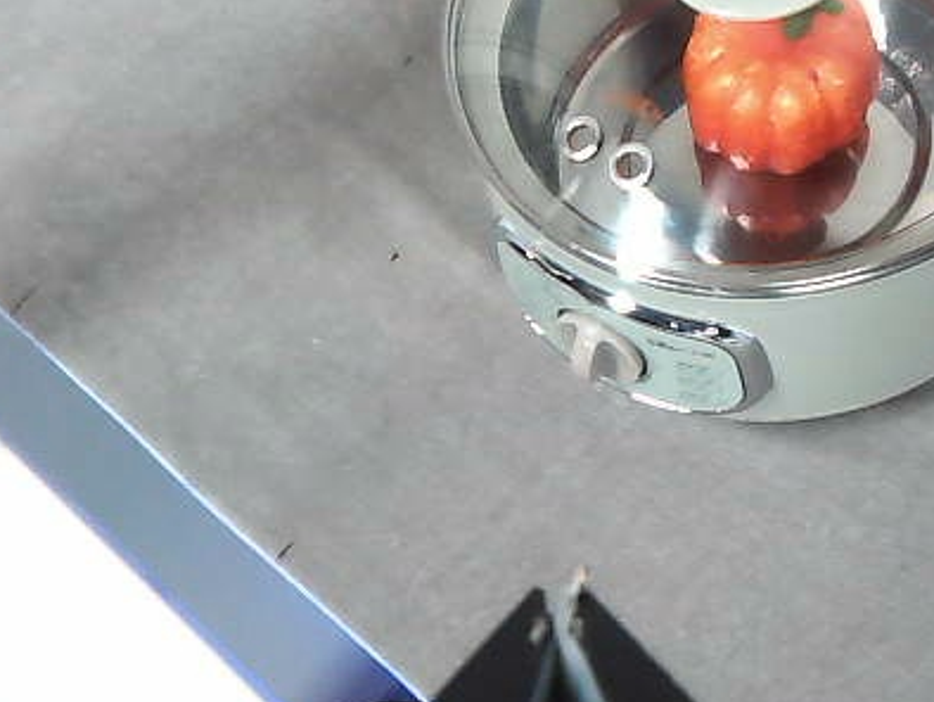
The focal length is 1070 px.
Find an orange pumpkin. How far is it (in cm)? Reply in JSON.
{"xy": [781, 81], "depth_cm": 41.5}
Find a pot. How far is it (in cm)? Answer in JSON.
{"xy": [828, 330], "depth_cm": 37.1}
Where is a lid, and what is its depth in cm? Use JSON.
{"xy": [600, 10], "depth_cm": 48.3}
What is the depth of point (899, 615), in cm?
43.5
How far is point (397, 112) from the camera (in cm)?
57.9
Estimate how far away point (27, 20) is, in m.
0.66
